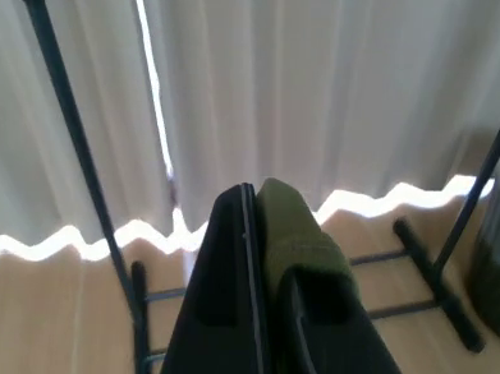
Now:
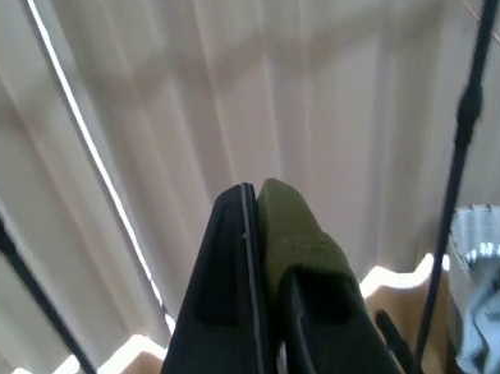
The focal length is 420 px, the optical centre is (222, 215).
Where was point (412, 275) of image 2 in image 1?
[439, 193]
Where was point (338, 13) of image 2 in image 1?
out of view
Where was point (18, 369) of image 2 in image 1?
[3, 235]
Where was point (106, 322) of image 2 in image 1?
[110, 190]
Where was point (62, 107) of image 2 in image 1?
out of view
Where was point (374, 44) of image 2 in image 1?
out of view
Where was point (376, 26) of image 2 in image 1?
out of view
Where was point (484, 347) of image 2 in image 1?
out of view
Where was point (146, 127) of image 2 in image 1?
out of view
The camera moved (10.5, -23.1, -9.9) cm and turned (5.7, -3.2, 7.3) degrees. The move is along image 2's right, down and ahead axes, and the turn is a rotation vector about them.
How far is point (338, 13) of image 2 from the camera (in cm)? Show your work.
In image 1: out of view, so can't triangulate
Depth by eye ~ 77.3 cm
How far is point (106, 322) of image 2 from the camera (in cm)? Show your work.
In image 1: (110, 190)
Lens distortion: small
With the camera's turn undone = (110, 190) rotated by (-5.7, 3.2, -7.3) degrees = (135, 245)
Parallax in y = 245 - 322 = -77 px
Pixels from centre = 245 - 215 = 30 px
Depth = (focal length * move down - pixels from centre * move ahead) / parallax = (420 * (-23.1) - 30 * (-9.9)) / (-77) = (-9702 - (-297)) / (-77) = -9405 / (-77) = 122.1 cm
